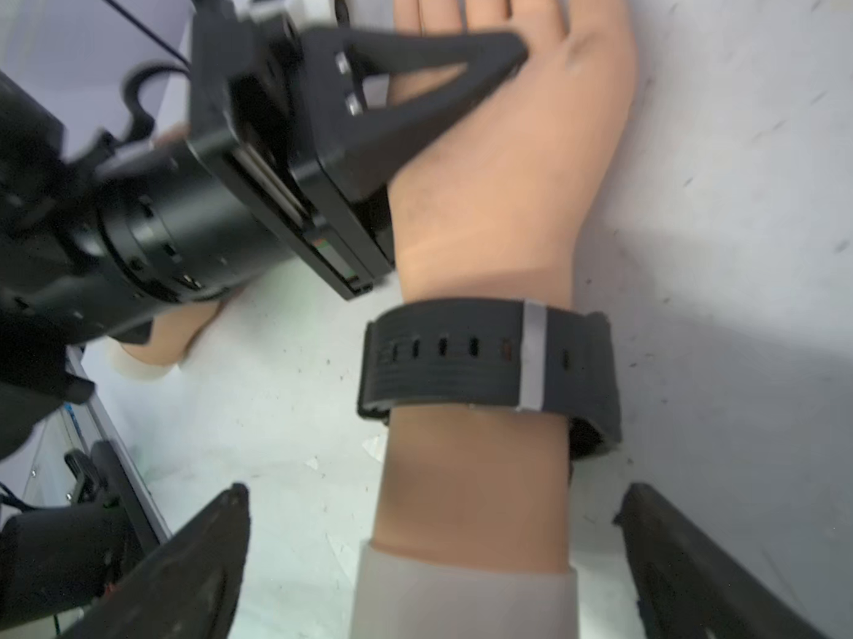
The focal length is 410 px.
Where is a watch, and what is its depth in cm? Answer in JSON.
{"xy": [517, 354], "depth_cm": 9.1}
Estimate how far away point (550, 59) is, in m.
0.129
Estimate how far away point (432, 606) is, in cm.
8.3
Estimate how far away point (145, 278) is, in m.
0.149
